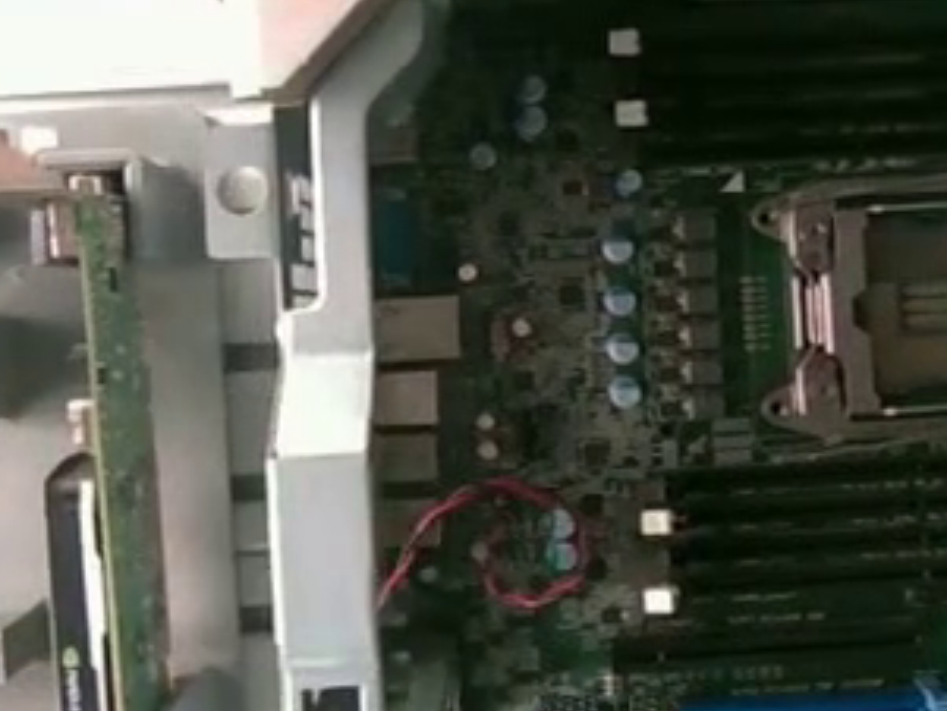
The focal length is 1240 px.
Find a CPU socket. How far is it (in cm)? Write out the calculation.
Location: (935, 281)
Edges: (923, 177), (936, 438)
Span in pixels = √((936 - 923)² + (438 - 177)²) = 261 px
Physical span ≈ 7.6 cm
Depth = focal length × physical span / span in pixels = 1240 × 7.6 / 261 = 36.1 cm
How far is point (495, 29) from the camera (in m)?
0.36
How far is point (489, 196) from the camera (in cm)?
36.0
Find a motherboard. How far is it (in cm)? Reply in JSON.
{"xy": [838, 338], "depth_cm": 35.5}
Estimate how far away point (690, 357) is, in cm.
36.0
